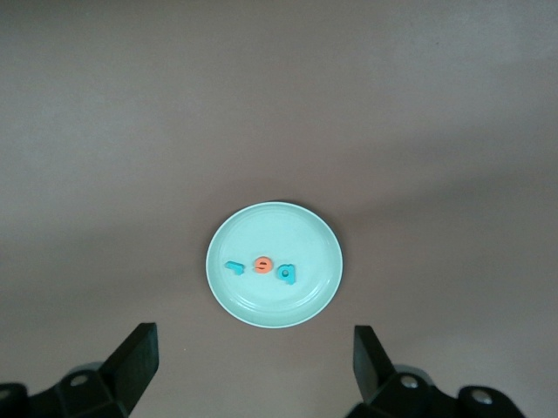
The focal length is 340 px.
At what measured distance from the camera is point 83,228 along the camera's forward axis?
19.47 inches

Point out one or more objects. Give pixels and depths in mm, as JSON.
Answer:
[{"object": "green plate", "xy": [305, 226], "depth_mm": 496}]

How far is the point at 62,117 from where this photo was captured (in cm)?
45.4

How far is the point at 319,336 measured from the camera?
0.549 m

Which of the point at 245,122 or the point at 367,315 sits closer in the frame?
the point at 245,122

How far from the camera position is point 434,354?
1.841 ft

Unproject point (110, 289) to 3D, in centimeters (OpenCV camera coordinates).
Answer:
(-26.5, 12.3, 52.0)

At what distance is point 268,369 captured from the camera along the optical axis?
0.564 meters

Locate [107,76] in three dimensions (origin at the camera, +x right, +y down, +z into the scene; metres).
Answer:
(-0.229, -0.178, 0.442)

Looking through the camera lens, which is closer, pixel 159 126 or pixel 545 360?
pixel 159 126

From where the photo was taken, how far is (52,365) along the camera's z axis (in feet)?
1.818

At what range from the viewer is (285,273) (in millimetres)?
515

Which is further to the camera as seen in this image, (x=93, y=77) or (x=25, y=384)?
(x=25, y=384)

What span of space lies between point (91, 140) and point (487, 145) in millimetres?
554

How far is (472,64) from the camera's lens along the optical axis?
0.447 m

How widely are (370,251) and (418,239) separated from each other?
0.074 meters

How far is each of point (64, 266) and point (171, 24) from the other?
38.5cm

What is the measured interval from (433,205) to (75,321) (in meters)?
0.585
